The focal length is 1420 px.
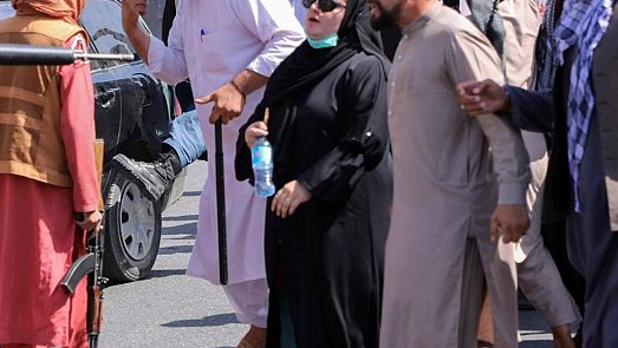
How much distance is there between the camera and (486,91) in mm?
4843

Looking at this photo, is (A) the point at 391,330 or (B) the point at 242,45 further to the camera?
(B) the point at 242,45

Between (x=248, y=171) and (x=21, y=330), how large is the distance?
3.94 ft

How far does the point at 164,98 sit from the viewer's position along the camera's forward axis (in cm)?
954

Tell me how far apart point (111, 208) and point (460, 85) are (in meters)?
4.39

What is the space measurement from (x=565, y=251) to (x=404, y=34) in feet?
9.88

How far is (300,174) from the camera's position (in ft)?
18.6

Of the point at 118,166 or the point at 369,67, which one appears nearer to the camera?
the point at 369,67

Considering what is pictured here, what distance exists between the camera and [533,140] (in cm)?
711

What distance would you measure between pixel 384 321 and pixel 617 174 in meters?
1.02

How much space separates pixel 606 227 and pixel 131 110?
4.82 m

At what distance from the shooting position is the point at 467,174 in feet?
16.5

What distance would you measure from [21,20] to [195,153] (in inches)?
146

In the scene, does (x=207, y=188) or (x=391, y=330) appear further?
(x=207, y=188)

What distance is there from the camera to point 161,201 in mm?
9504

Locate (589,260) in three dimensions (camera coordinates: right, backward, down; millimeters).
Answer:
(948, -4869, 293)

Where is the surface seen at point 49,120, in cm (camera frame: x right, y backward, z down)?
(-112, -609, -23)

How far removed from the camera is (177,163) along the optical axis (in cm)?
959

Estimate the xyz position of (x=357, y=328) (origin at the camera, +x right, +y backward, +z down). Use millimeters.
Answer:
(189, -5554, 605)

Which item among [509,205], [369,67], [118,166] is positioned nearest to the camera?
[509,205]

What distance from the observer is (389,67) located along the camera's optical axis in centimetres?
578

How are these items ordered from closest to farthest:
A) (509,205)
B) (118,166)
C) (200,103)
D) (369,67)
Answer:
(509,205)
(369,67)
(200,103)
(118,166)

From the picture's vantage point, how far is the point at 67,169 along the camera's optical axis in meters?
6.14
